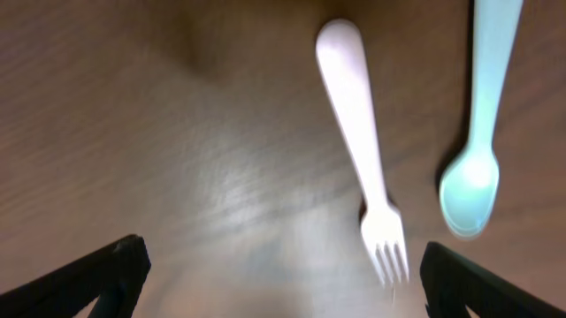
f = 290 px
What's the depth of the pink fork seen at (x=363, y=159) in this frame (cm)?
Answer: It's about 16.5 cm away.
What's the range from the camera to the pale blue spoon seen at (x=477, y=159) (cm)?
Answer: I'd say 15.7 cm.
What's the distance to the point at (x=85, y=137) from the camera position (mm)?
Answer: About 158 mm.
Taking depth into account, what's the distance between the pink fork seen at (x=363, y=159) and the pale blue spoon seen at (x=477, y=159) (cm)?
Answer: Close to 6.2 cm.
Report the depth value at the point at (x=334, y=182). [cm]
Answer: About 17.2 cm.
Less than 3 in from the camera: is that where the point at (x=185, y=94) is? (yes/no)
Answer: no
